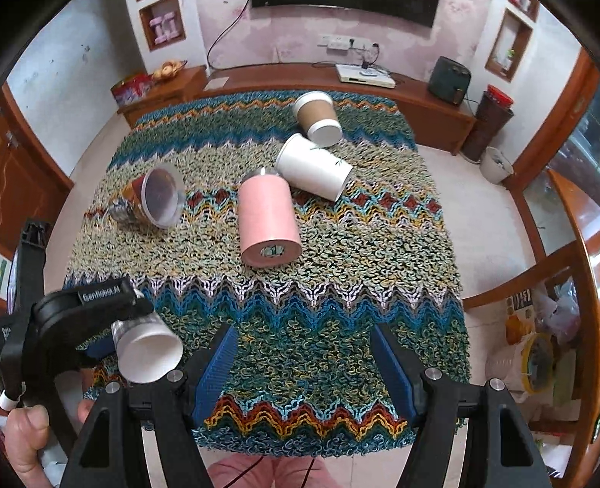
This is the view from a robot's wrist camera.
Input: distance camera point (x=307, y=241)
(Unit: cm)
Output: 29.0 cm
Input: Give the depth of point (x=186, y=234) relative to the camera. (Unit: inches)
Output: 11.7 in
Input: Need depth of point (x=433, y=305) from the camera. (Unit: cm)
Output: 25.0 cm
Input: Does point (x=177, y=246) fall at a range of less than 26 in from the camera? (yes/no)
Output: Yes
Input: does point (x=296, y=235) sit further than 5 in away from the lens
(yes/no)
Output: Yes
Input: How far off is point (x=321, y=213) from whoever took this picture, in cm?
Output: 30.9 cm
